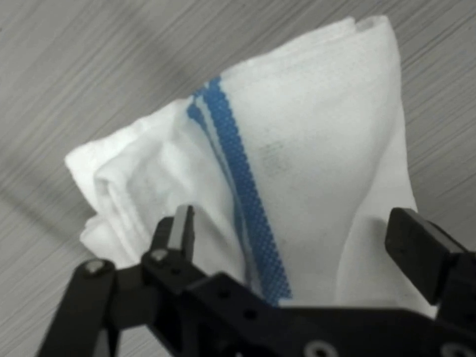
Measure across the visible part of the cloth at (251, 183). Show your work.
Real span: about 14.5 cm
Opposite edges: (90, 205), (406, 163)
Span in the image = sqrt((406 - 90)^2 + (205 - 163)^2) = 319 px
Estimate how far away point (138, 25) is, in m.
0.143
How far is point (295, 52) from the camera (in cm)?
13.4
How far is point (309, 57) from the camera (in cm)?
13.3
